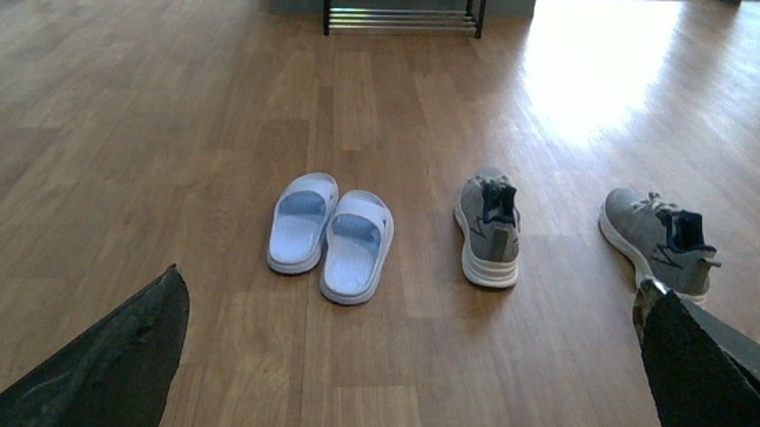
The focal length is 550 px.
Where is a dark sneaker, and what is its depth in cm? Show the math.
Position in the image: (653, 232)
Edges: (599, 217), (708, 269)
Span in the image = √((708 − 599)² + (269 − 217)²) = 121 px
Real span ≈ 19.0 cm
Distance from the camera = focal length × real span / span in the image = 550 × 19.0 / 121 = 86.4 cm
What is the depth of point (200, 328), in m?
0.729
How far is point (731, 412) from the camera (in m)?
0.076
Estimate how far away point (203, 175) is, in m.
1.036
